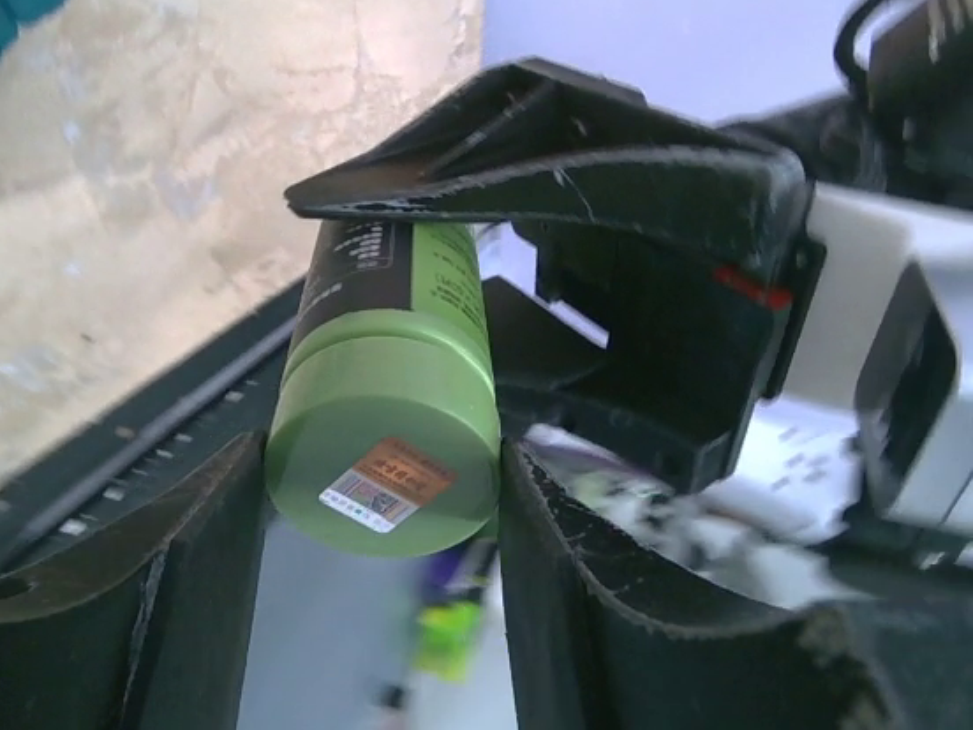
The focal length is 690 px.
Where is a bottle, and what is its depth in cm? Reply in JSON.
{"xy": [383, 438], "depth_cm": 13.2}
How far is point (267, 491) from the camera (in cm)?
14.0
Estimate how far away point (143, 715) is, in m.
0.077
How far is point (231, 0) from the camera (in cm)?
32.6
